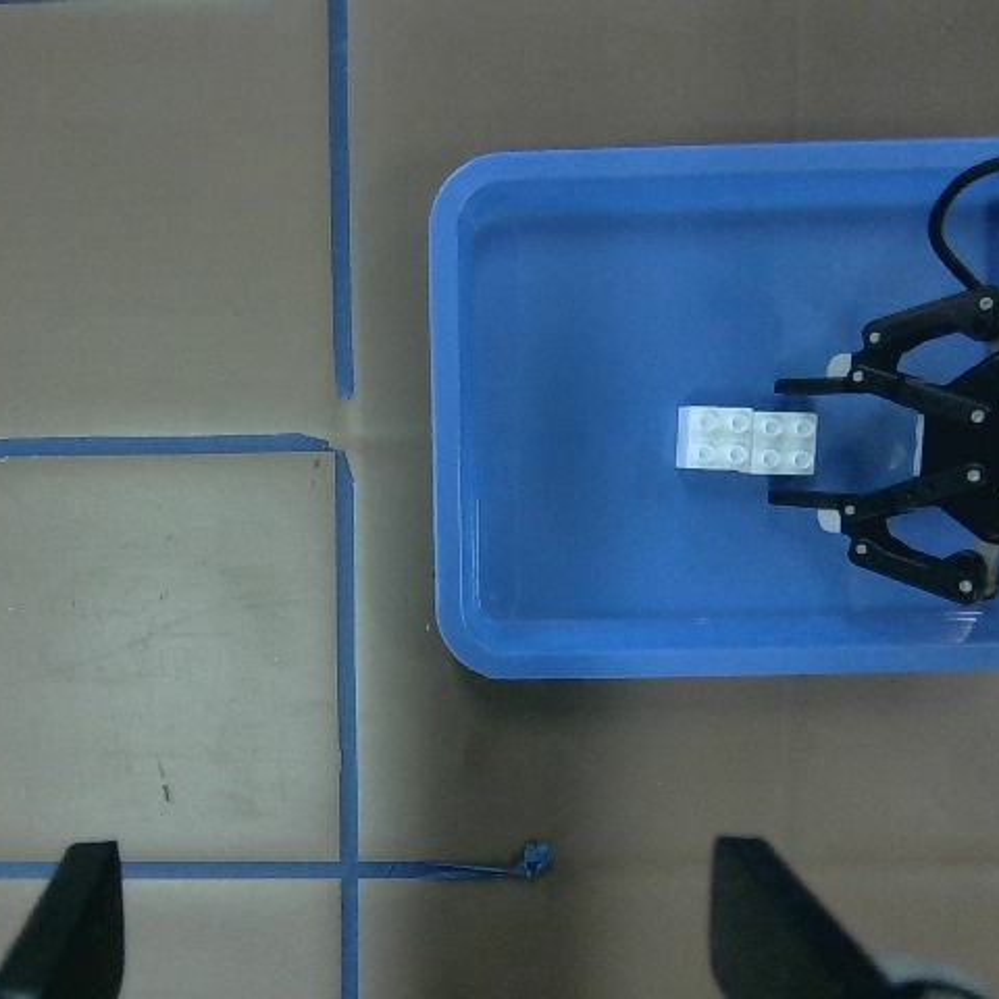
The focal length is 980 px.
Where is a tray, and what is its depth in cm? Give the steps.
Pixel: (617, 290)
Edge pixels: (717, 148), (726, 672)
Span in pixels = √((726 - 717)² + (672 - 148)²) = 524 px
Physical span ≈ 24.4 cm
Distance = focal length · physical span / span in pixels = 980 · 24.4 / 524 = 45.6 cm
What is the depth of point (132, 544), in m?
0.509
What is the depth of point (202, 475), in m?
0.505
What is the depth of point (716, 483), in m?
0.497
